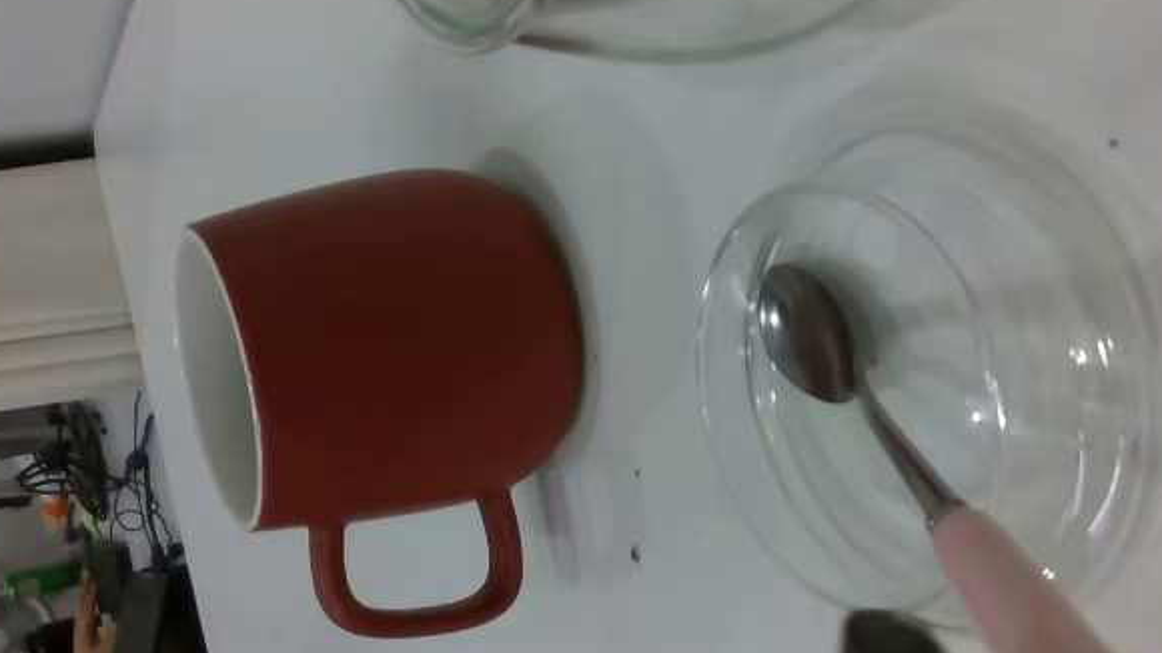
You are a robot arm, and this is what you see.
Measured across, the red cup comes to 108 mm.
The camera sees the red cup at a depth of 287 mm.
